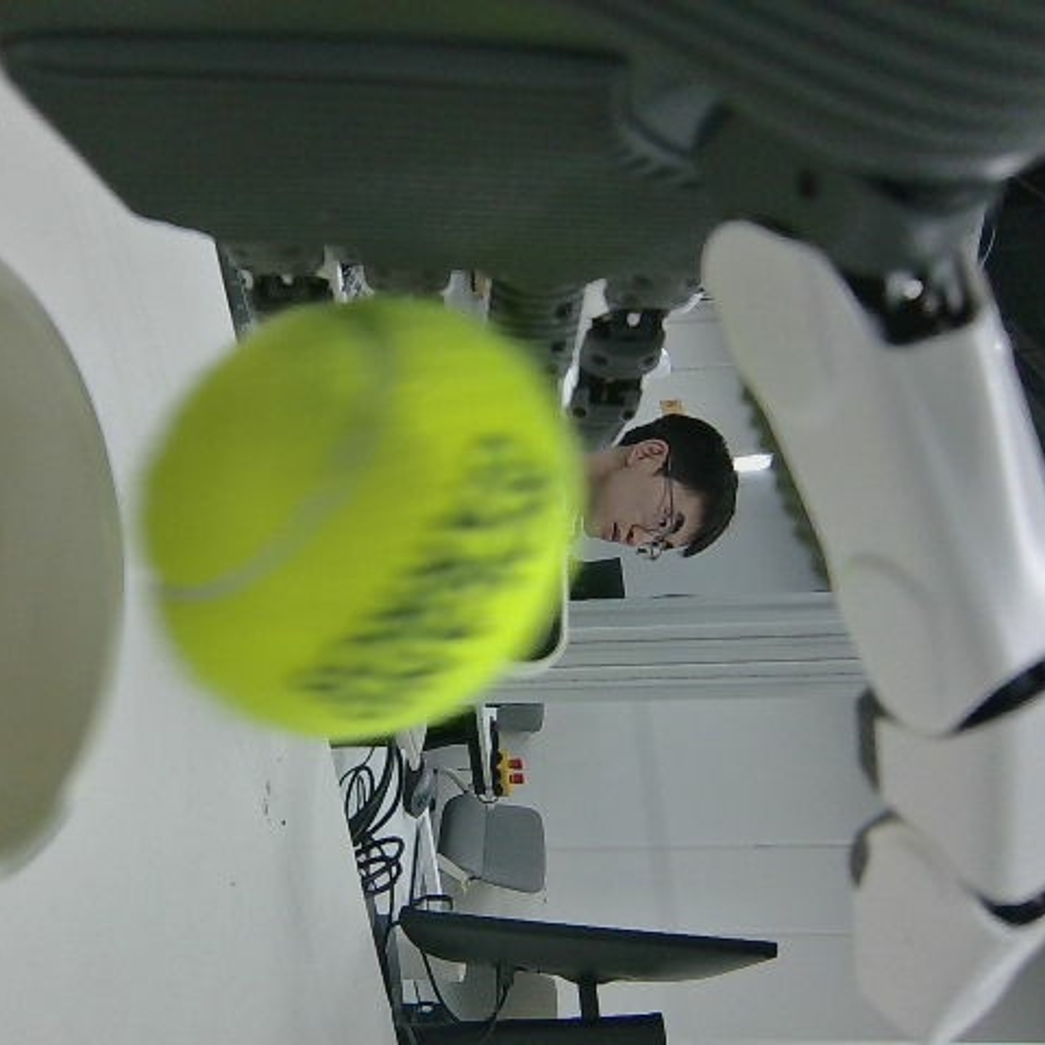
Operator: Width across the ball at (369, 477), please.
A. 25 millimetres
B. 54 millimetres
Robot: B.
